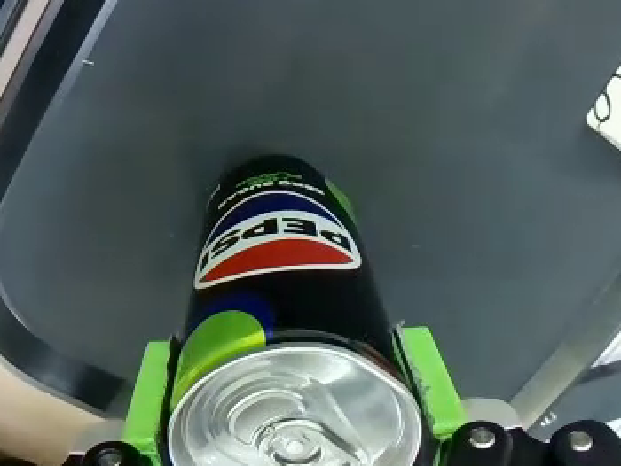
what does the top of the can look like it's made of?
Bare, shiny metal
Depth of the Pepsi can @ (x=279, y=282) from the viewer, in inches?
5.4 inches.
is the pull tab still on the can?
Yes, still attached
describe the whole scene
A black Pepsi can with green accents sits between two bright green gripper pads at the bottom of the view. Behind it is a mostly empty dark grey surface with a black border along the left. The corner of a white item with black markings pokes in at the right edge.
